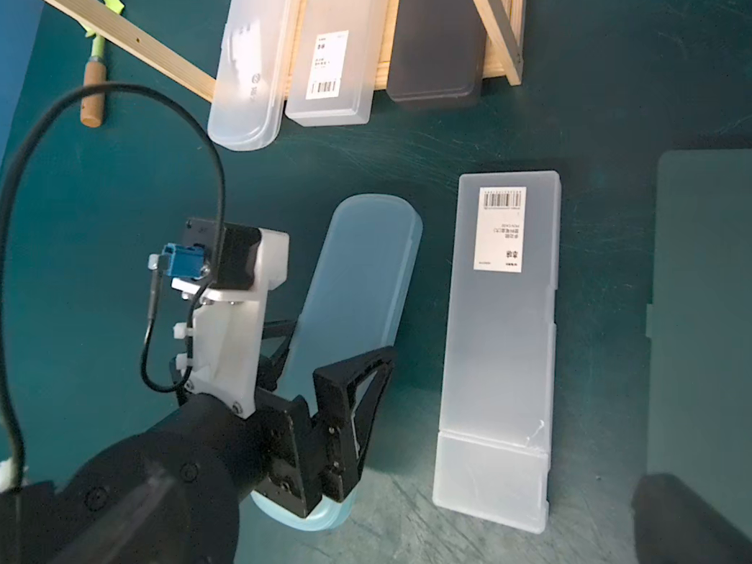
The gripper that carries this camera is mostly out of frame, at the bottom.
**Question:** the move, not forward, that aims the claw at the black case at (438, 32)?
**Answer:** right by 2.8 cm; up by 5.4 cm

**Question:** Compute the distance between the fingertips and the dark green case at (722, 311).
**Answer:** 25.8 cm

**Question:** Estimate how much forward motion is left before the fingertips draw level with the frosted labelled case at (501, 326).
**Answer:** 20.4 cm

**Question:** What is the lateral distance, with direction, from the gripper tips to the frosted labelled case at (501, 326)?
**Answer:** right by 6.7 cm

**Question:** The black case at (438, 32) — how far ahead of the fingertips along the approach axis?
**Answer:** 33.3 cm

